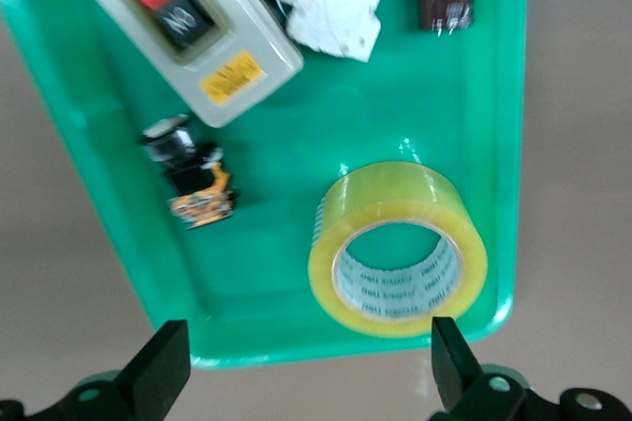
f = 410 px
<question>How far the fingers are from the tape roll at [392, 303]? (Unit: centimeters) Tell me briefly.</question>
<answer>Looks like 13.4 cm.</answer>
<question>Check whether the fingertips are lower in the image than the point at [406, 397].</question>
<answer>No.</answer>
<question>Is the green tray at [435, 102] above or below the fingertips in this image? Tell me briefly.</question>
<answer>In the image, the green tray at [435, 102] is above the fingertips.</answer>
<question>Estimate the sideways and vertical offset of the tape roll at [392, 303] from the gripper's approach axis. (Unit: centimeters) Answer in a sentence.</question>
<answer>You'd move 4.8 cm right and 4.1 cm down.</answer>
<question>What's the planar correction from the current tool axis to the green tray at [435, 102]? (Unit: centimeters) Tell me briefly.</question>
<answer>7.0 cm right and 9.6 cm up, roughly.</answer>
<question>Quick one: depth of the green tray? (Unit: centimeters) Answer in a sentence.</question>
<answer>I'd say 25.3 cm.</answer>
